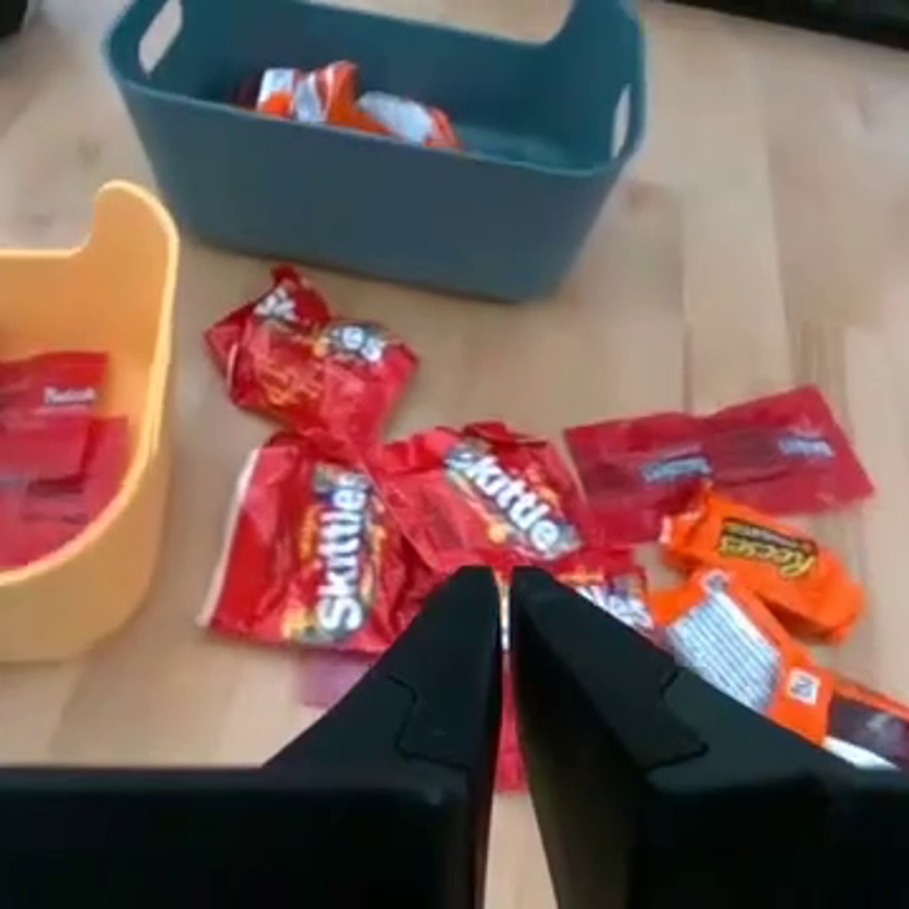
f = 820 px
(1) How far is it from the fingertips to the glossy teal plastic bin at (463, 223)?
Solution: Approximately 0.230 m.
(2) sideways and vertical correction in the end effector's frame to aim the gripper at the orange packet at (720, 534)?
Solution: 0.087 m right; 0.064 m down.
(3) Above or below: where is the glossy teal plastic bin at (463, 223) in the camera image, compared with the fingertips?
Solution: Above.
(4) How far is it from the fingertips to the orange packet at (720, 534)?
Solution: Approximately 0.194 m.
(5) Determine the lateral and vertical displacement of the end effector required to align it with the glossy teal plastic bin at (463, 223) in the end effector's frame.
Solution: 0.002 m left; 0.035 m up.
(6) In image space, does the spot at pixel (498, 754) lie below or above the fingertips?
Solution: Below.
